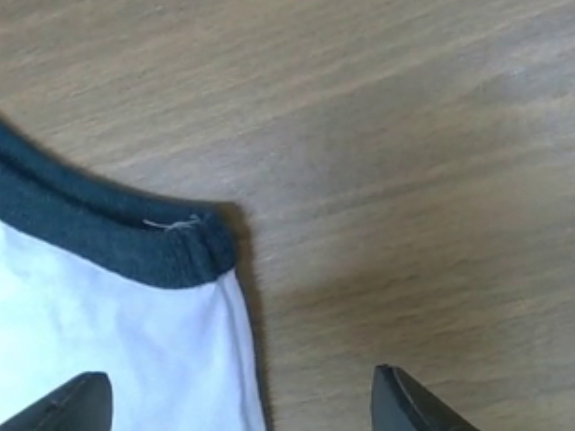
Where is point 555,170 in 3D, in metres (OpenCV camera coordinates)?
(0.065, -0.011, 0.184)

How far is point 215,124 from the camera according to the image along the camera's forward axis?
0.201 m

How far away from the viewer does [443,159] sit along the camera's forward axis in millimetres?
189

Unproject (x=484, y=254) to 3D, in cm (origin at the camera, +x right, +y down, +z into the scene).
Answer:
(5.0, 1.0, 18.9)

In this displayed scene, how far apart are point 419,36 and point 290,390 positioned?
0.099 m

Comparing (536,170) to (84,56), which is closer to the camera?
(536,170)

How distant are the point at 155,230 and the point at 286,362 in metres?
0.051

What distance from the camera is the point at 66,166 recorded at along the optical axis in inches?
8.32

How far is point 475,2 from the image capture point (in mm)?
185

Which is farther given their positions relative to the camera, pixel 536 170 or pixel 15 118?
pixel 15 118

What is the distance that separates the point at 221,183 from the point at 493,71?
0.246 feet

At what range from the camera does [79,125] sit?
21.0 centimetres

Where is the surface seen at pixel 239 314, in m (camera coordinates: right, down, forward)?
(-0.013, 0.028, 0.203)

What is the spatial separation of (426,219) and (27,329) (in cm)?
12.2

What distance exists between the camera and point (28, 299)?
0.218 metres

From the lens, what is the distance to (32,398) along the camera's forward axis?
8.68 inches

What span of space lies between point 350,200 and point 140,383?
8.1 centimetres

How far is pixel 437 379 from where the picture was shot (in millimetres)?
194

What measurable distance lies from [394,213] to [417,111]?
0.026m

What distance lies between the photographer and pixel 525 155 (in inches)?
7.28
